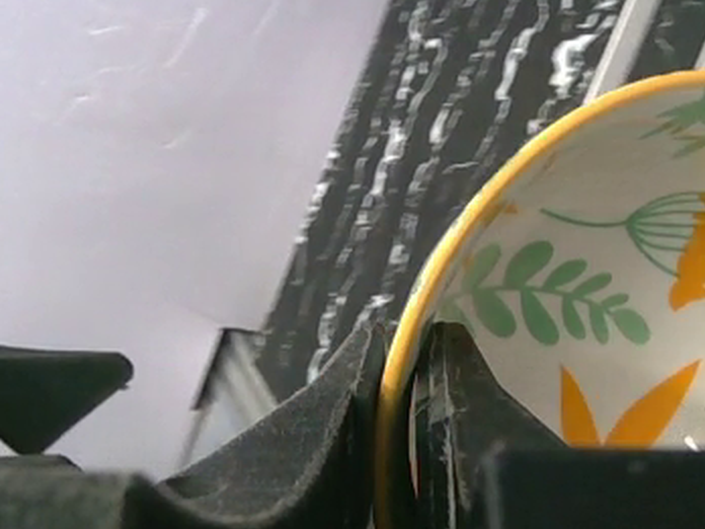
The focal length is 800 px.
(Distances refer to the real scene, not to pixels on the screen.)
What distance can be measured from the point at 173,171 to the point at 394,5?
0.246 meters

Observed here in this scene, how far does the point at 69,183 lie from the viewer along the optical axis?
0.707 m

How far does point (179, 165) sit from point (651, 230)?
2.011 ft

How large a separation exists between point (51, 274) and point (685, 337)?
654 millimetres

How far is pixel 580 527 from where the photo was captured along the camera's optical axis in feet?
0.114

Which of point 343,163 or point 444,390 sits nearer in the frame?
point 444,390

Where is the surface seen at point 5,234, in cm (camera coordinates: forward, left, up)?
(70.6, 28.9, 2.6)

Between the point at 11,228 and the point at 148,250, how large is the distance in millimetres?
115

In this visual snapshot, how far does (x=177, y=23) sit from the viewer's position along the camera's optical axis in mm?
678

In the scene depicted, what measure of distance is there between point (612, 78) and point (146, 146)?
0.422 meters

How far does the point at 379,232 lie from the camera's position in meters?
0.636

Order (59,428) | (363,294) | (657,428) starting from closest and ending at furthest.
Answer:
1. (657,428)
2. (59,428)
3. (363,294)

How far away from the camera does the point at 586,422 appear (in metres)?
0.173

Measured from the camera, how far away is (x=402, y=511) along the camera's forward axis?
11.8cm

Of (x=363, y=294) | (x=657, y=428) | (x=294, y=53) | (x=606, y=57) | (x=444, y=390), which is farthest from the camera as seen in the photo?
(x=294, y=53)

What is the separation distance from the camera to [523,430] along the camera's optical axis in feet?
0.292

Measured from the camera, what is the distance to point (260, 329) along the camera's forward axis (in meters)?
0.788

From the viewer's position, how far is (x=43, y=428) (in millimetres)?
409

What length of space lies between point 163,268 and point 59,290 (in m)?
0.090

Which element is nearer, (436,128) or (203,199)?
(436,128)

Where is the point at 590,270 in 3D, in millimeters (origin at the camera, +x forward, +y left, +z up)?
(169, -52, -1)

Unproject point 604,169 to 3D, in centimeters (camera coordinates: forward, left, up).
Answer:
(15.2, -5.0, 1.9)
